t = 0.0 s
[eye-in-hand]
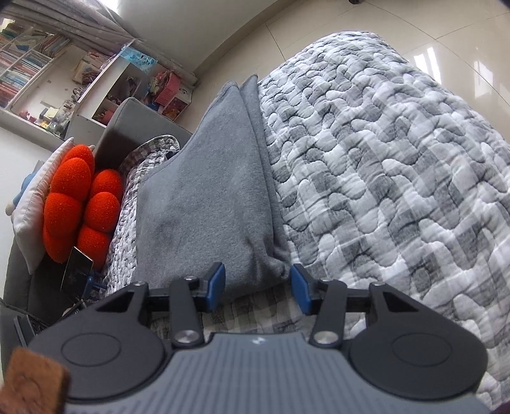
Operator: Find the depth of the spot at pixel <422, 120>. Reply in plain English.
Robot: The spot at pixel <422, 120> sits 13.0 cm from the camera.
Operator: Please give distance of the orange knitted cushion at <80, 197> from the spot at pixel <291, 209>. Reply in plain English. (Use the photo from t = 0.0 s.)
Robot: The orange knitted cushion at <80, 197> and the spot at pixel <291, 209> sit about 62.7 cm from each other.
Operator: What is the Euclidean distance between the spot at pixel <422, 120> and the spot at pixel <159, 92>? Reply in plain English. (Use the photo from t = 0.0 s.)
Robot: Measured in 3D, the distance from the spot at pixel <422, 120> to the spot at pixel <159, 92> is 196.0 cm.
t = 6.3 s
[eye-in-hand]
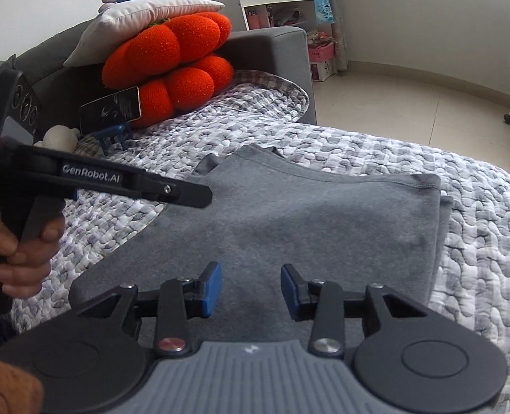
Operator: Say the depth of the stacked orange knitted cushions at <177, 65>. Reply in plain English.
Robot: The stacked orange knitted cushions at <177, 65> sit 56.2 cm from the camera.
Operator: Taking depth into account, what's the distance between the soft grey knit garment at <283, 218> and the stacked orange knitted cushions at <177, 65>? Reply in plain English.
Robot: A straight line from the soft grey knit garment at <283, 218> to the stacked orange knitted cushions at <177, 65> would be 53.6 cm long.
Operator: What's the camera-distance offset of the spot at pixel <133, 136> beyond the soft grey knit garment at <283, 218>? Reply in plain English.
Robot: From the camera, the spot at pixel <133, 136> is more distant than the soft grey knit garment at <283, 218> by 34.6 cm.
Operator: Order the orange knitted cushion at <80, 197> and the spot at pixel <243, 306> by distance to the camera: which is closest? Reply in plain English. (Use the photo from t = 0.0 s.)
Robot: Weighing the orange knitted cushion at <80, 197> against the spot at pixel <243, 306> for camera distance, the nearer is the spot at pixel <243, 306>.
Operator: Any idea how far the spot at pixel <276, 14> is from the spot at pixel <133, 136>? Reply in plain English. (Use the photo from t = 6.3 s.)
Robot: In the real scene, the spot at pixel <276, 14> and the spot at pixel <133, 136> are separated by 159.6 cm, point to point.
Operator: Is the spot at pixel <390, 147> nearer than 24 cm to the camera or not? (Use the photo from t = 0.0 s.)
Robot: Yep.
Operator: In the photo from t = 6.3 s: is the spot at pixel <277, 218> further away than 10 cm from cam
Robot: Yep.
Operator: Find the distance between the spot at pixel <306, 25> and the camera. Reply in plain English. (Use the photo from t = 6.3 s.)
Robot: The picture puts the spot at pixel <306, 25> at a depth of 159.2 cm.
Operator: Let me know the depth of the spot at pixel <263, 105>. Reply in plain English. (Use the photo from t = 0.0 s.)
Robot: In camera coordinates, the spot at pixel <263, 105> has a depth of 26.0 cm.
